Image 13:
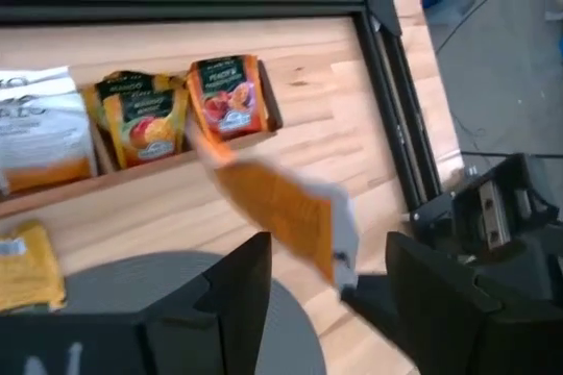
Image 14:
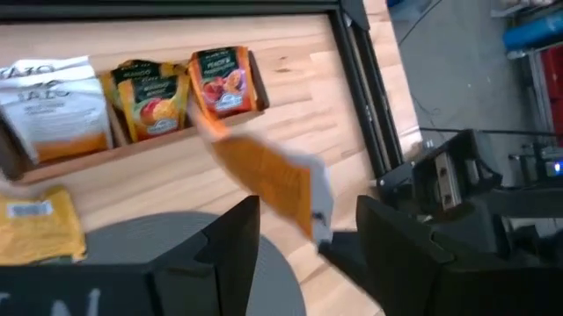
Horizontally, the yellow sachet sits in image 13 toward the left.
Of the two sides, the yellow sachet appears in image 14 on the left.
